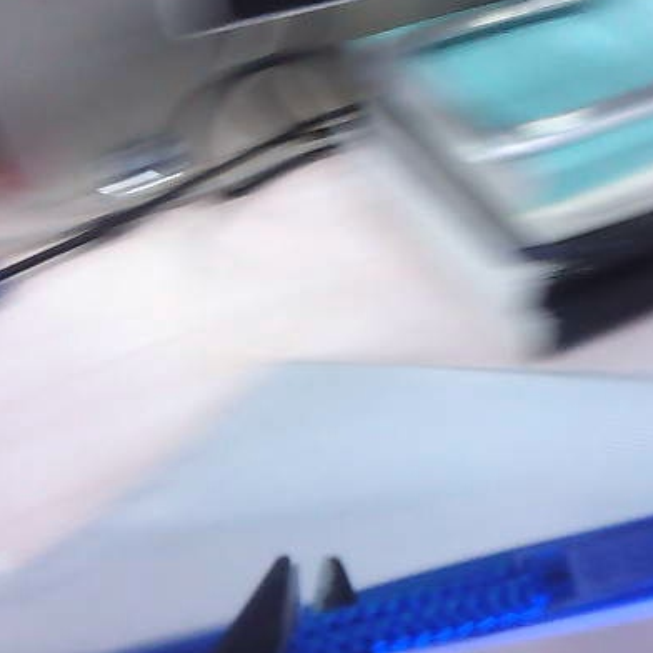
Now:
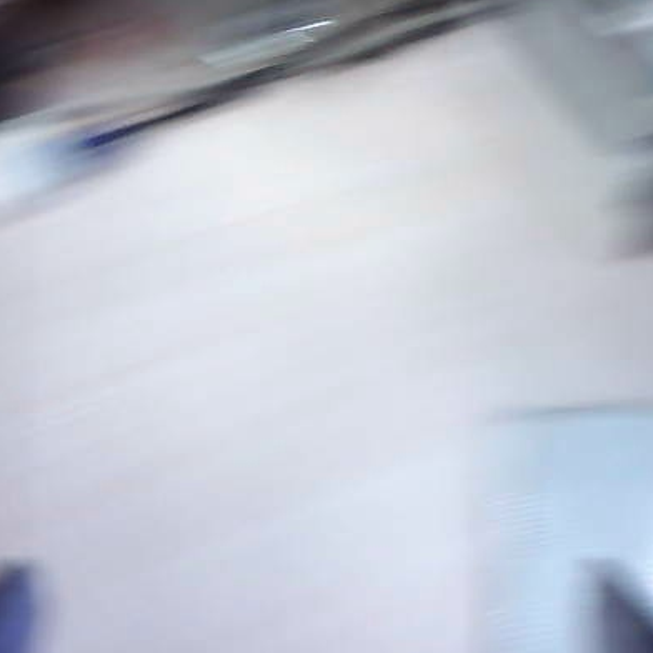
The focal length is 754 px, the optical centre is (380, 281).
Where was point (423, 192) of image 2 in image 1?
[304, 316]
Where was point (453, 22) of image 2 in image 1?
[327, 150]
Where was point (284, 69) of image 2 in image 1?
[163, 202]
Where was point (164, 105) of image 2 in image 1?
[40, 245]
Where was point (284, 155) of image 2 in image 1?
[164, 288]
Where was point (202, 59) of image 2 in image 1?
[80, 196]
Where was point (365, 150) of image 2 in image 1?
[246, 278]
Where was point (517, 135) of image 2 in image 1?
[390, 255]
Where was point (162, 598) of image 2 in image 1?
out of view
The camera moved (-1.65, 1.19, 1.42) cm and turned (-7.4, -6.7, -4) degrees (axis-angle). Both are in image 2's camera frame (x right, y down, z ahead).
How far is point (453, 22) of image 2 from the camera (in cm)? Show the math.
Same point in image 1: (327, 150)
Lens distortion: small
Corrected for the turn = (327, 150) rotated by (7.4, 6.7, 4) degrees = (428, 46)
Parallax in x = 428 - 453 = -25 px
Pixels from centre = 428 - 380 = 48 px
Depth = (focal length * move right - pixels from centre * move ahead) / parallax = (754 * (-1.65) - 48 * 1.42) / (-25) = (-1244.1 - 68.16) / (-25) = -1312.26 / (-25) = 52.5 cm
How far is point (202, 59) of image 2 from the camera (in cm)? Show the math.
Same point in image 1: (80, 196)
Lens distortion: small
Corrected for the turn = (80, 196) rotated by (7.4, 6.7, 4) degrees = (182, 83)
Parallax in y = 83 - 59 = 24 px
Pixels from centre = 83 - 281 = -198 px
Depth = (focal length * move down - pixels from centre * move ahead) / parallax = (754 * 1.19 - (-198) * 1.42) / 24 = (897.26 - (-281.16)) / 24 = 1178.42 / 24 = 49.1 cm
